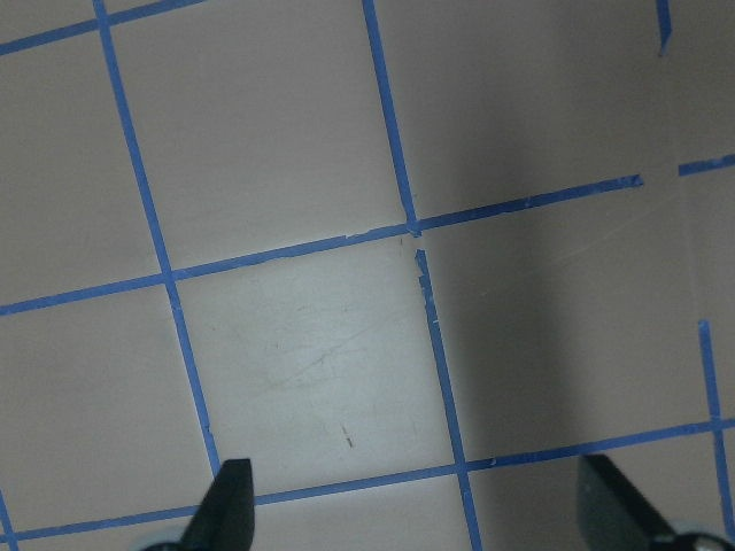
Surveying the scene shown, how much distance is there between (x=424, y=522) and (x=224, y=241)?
1.103 feet

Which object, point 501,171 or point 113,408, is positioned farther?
point 113,408

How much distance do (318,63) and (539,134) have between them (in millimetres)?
205

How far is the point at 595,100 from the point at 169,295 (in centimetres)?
42.7

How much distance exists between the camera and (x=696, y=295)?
478 millimetres

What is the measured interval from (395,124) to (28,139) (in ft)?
1.132

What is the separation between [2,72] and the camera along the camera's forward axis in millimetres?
490

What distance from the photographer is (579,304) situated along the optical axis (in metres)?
0.485

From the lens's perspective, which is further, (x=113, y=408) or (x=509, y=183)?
(x=113, y=408)

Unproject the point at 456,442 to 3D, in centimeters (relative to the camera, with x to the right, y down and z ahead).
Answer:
(8.1, 16.2, 51.1)

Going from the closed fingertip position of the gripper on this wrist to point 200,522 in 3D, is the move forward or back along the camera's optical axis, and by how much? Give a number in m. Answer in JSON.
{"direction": "back", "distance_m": 0.047}

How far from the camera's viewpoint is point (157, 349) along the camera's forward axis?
517mm

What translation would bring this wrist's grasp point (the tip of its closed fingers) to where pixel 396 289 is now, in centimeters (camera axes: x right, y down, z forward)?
(1.1, -4.4, 33.4)

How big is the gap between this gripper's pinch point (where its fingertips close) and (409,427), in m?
0.363

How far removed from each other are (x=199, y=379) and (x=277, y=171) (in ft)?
0.708

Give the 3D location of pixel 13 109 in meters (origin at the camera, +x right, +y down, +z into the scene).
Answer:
(-0.336, -0.154, 0.494)

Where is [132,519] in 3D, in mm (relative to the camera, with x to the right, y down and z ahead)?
(-246, 252, 544)

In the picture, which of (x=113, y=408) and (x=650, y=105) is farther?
(x=113, y=408)

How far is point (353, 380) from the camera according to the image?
509 millimetres

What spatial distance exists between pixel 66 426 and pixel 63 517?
3.94 inches

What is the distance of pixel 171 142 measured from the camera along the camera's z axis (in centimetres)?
48.9

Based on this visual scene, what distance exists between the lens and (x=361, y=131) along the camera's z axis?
1.563 ft

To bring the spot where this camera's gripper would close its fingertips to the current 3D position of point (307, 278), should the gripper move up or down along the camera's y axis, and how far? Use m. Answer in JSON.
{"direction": "up", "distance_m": 0.055}

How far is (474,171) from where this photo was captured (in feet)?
1.558

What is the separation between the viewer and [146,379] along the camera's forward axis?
1.713 ft
